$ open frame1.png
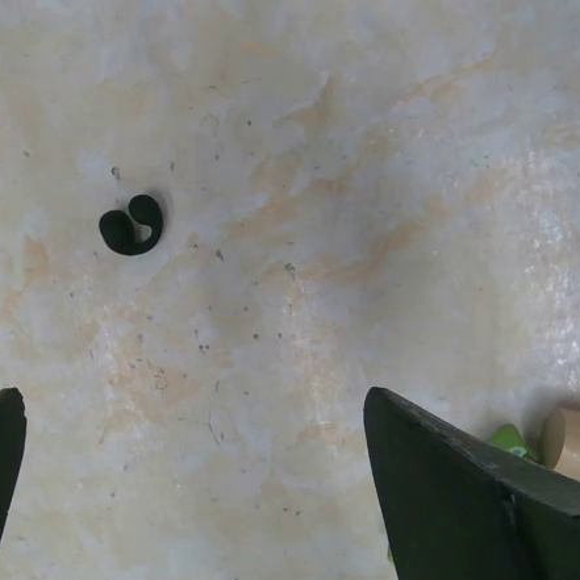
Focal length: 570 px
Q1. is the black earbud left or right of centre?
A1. left

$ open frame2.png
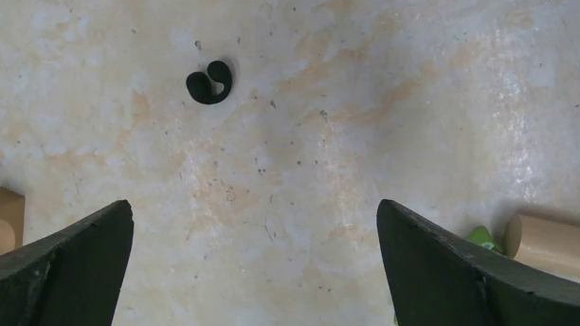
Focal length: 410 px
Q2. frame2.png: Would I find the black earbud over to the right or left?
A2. left

